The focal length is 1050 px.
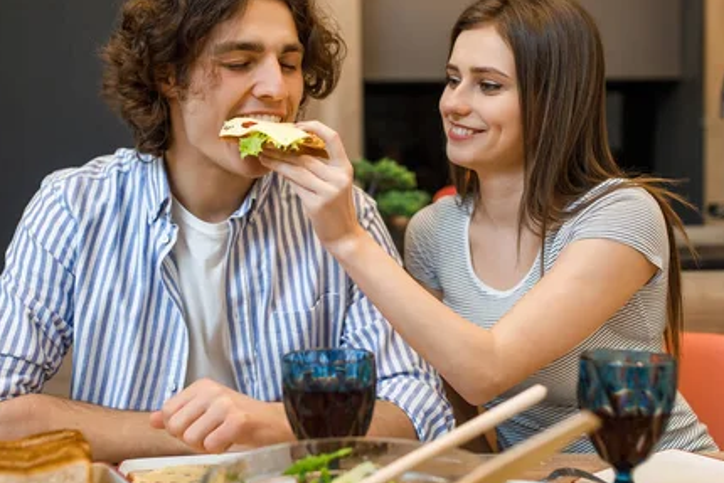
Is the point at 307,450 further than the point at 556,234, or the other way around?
the point at 556,234

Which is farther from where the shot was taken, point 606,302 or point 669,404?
point 606,302

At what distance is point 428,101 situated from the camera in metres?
4.59

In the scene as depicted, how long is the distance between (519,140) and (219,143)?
20.6 inches

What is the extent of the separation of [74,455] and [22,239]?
80 cm

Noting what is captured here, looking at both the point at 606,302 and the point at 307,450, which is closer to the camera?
the point at 307,450

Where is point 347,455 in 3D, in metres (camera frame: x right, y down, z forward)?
(-0.01, 0.20, 0.99)

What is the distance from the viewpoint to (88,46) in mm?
4296

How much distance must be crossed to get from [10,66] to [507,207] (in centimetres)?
302

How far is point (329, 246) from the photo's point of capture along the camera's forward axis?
1.46m

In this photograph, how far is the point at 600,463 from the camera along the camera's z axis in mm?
1292

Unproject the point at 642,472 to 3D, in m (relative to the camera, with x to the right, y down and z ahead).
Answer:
(0.33, 0.27, 1.24)

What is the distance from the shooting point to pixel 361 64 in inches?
168

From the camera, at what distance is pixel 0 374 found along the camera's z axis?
149cm

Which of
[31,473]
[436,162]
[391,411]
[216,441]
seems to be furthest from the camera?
[436,162]

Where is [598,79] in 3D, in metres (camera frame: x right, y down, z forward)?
(0.41, -0.28, 1.81)

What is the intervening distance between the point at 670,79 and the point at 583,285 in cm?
320

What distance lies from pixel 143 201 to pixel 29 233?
19 cm

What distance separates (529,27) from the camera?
1796 mm

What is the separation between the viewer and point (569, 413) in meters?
1.73

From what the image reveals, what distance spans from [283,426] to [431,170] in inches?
131

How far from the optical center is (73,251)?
1.66 meters

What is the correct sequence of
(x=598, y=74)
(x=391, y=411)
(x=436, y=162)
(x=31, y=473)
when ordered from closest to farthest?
(x=31, y=473)
(x=391, y=411)
(x=598, y=74)
(x=436, y=162)
